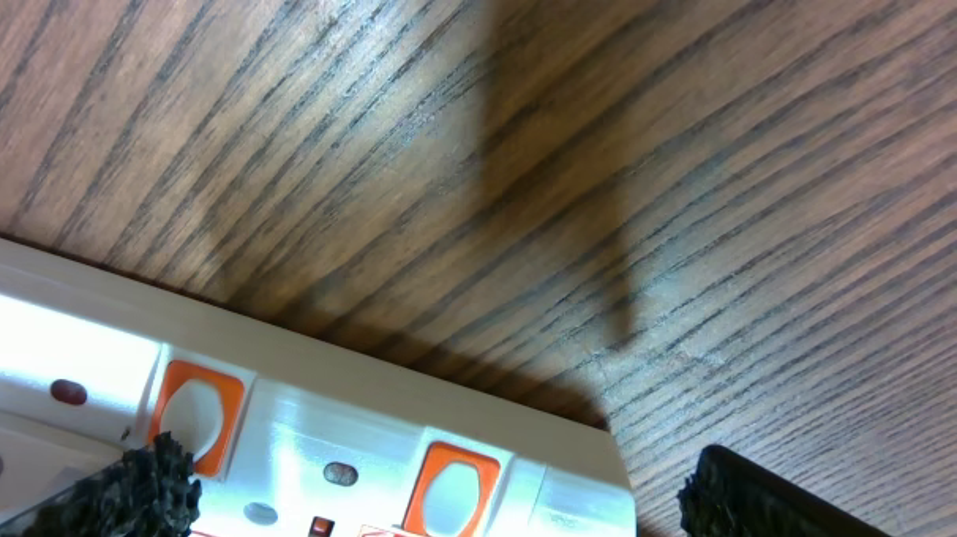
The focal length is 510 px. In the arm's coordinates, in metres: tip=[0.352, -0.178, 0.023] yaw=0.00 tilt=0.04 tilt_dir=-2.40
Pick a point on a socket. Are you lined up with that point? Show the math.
Socket: pixel (310, 414)
Where the gripper would land: (449, 404)
Gap right in the image: about -0.029 m
Gap up in the image: about 0.002 m
Image right, in the arm's axes = (cos(yaw), sin(yaw)) = (cos(0.00), sin(0.00)) = (1.000, 0.000)
Image up, in the arm's axes = (-sin(yaw), cos(yaw)) = (0.000, 1.000)
Move = gap right * image right + gap up * image up = -0.029 * (1.000, 0.000) + 0.002 * (0.000, 1.000) = (-0.029, 0.002) m
New position = tip + move = (0.352, -0.178) + (-0.029, 0.002) = (0.323, -0.176) m
Distance to move = sqrt((-0.029)^2 + 0.002^2) = 0.029 m
Lined up (within 0.02 m)? 0.029 >= 0.02, so no
